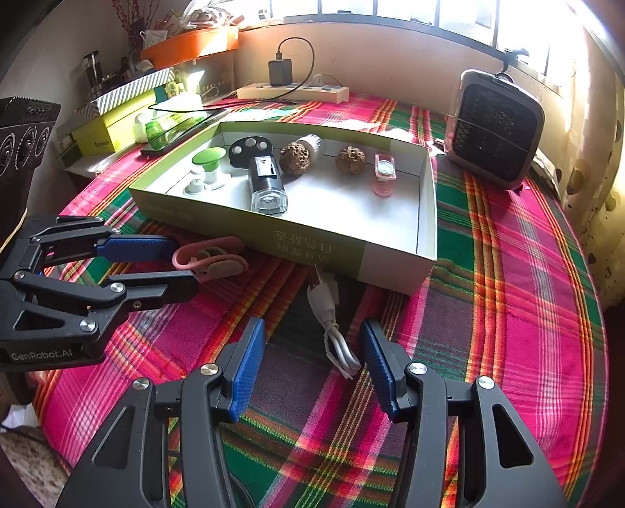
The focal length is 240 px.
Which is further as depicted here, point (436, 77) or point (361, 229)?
point (436, 77)

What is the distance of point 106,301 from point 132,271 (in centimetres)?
9.5

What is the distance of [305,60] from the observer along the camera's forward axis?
450 millimetres

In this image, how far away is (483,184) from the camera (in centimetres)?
22.3

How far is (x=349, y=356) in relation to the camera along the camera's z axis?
0.106 metres

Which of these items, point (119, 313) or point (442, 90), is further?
point (442, 90)

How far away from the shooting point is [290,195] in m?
0.197

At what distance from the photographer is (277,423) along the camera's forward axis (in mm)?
96

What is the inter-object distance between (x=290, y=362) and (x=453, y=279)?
4.73 inches

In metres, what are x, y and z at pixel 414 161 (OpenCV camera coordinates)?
(0.102, -0.099, 0.206)

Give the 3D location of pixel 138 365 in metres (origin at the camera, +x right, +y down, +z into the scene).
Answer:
(-0.105, 0.063, 0.109)

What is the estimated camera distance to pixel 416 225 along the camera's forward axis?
173 millimetres

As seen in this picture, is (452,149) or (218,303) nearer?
(218,303)

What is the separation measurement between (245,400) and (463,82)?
0.334m

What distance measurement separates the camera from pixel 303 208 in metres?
0.187

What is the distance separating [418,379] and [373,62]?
611 mm

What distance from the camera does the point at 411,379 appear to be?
7.2 cm
